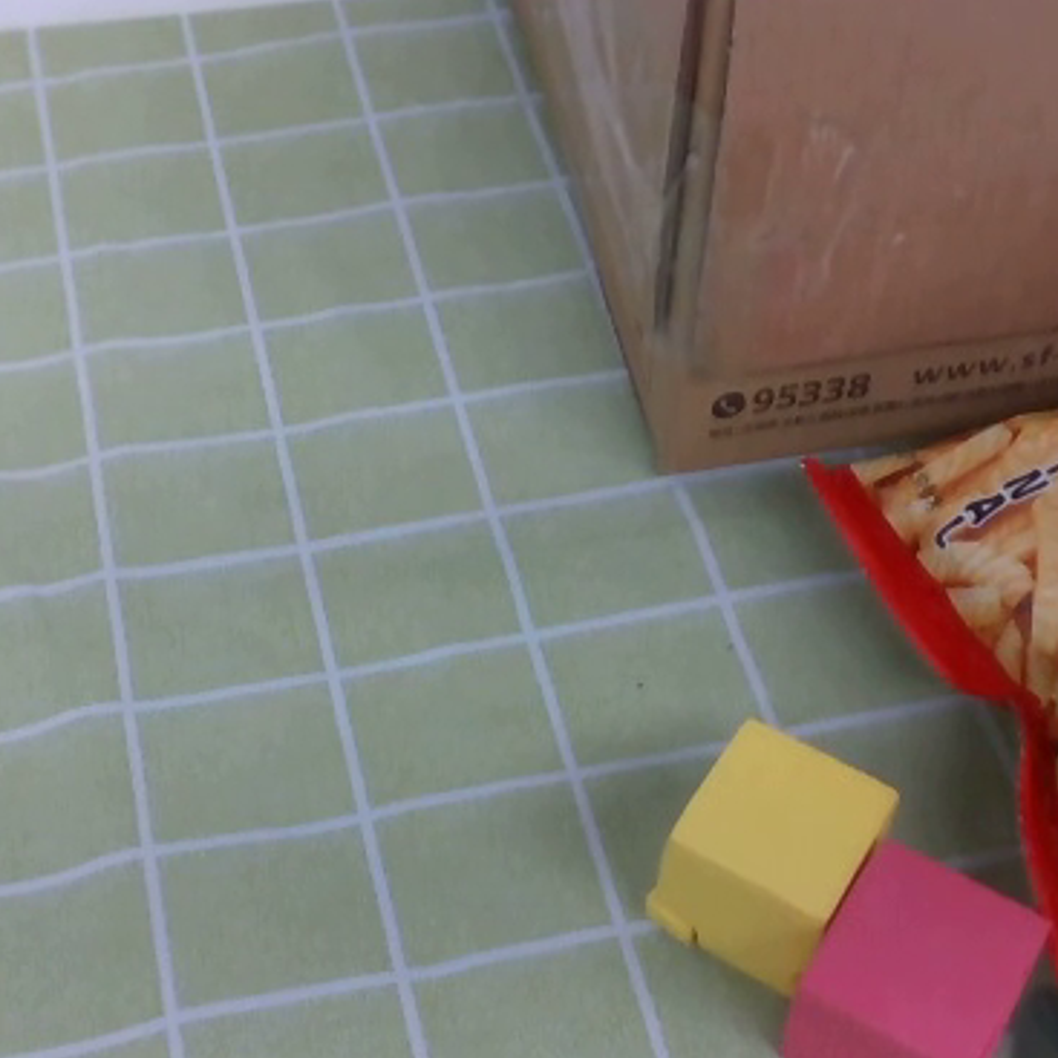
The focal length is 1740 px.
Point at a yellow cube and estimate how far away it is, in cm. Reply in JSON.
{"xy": [771, 843], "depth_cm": 34.3}
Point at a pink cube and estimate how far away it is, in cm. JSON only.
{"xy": [918, 972], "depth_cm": 32.5}
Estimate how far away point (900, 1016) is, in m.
0.321
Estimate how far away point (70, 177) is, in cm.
52.2
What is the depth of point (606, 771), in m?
0.395
